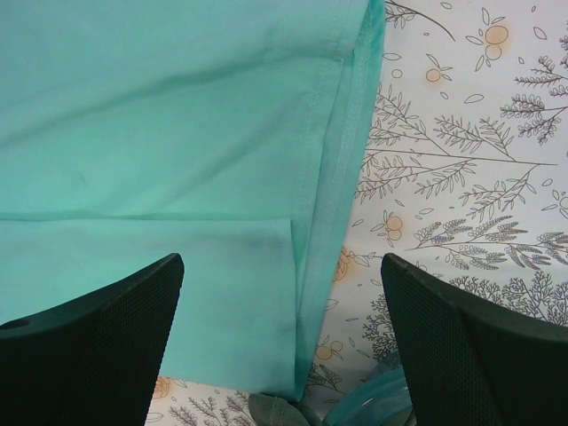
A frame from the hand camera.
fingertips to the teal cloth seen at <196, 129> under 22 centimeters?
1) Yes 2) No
1) Yes

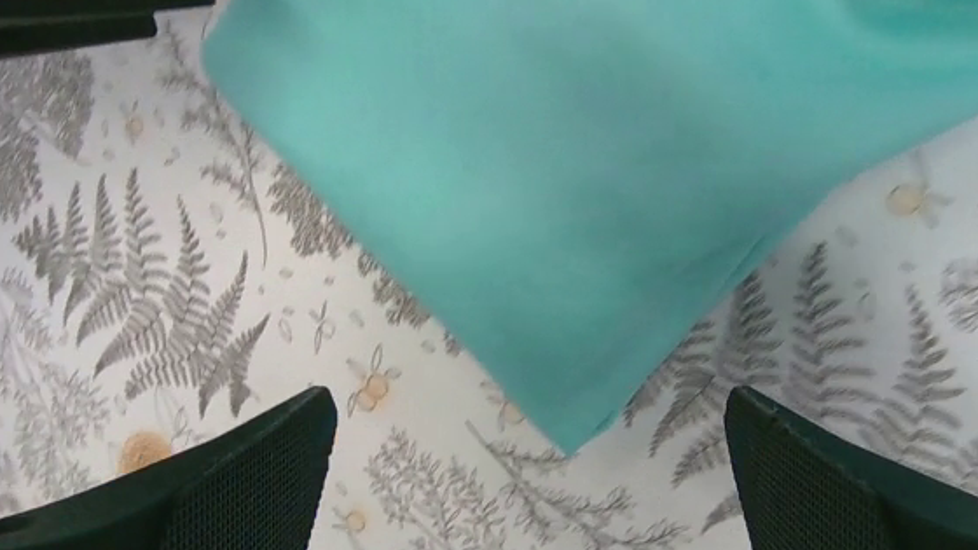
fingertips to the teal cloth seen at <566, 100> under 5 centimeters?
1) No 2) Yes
1) No

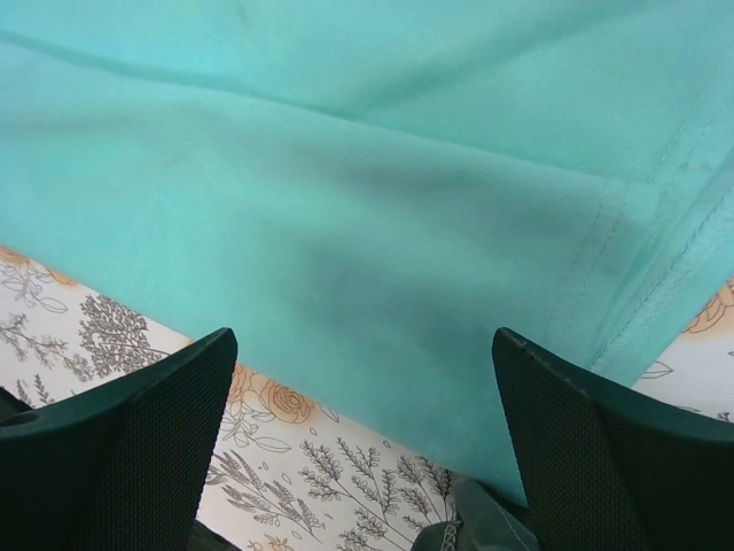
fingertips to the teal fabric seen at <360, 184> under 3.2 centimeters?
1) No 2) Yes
1) No

